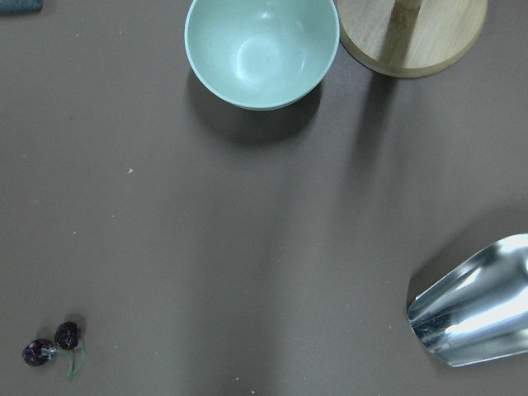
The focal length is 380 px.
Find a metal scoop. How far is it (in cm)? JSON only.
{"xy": [470, 318], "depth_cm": 34.7}
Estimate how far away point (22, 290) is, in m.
0.385
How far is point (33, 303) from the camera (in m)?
0.383
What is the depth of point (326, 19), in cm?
34.2
